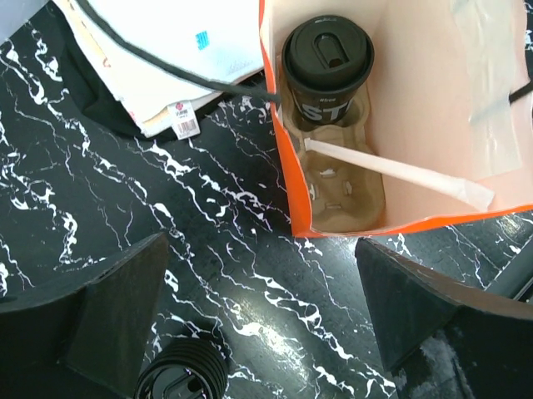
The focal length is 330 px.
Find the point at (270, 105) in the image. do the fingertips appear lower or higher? Lower
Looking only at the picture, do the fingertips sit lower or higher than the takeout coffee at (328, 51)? Lower
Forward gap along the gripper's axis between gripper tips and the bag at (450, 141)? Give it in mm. 95 mm
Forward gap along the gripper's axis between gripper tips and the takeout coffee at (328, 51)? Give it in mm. 224 mm
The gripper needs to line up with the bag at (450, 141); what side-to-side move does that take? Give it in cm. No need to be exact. 13 cm right
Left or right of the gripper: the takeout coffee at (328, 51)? Right
